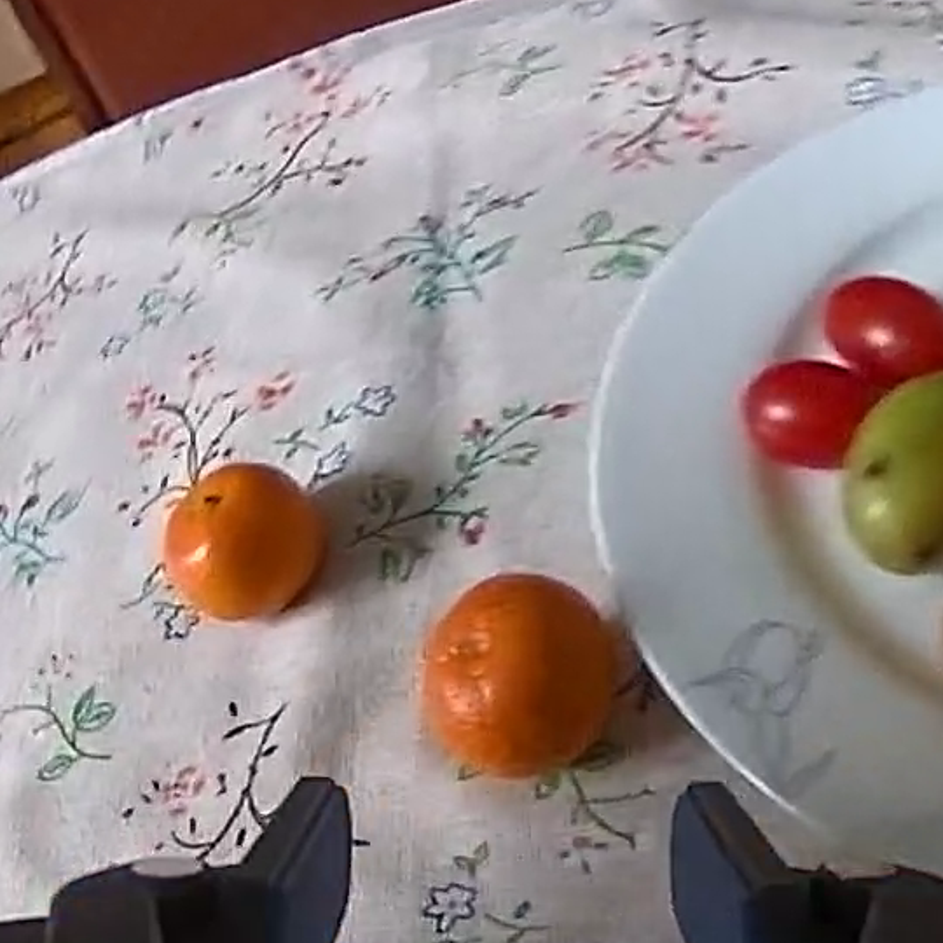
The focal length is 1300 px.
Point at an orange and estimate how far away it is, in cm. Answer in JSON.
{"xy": [521, 652], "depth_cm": 20.6}
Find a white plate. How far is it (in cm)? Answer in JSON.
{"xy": [793, 652], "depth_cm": 20.4}
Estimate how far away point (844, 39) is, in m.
0.313
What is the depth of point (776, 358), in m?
0.251
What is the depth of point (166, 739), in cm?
25.3
